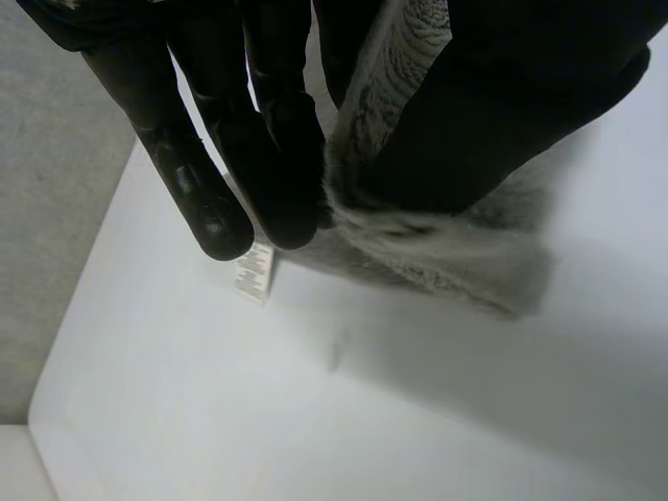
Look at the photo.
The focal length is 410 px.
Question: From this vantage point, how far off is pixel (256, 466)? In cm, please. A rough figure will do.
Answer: 26 cm

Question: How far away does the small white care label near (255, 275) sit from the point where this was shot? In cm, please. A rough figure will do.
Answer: 32 cm

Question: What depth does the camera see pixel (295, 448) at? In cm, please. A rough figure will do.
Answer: 24 cm

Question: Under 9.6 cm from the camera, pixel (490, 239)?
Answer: no

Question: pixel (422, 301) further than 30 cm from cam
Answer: no

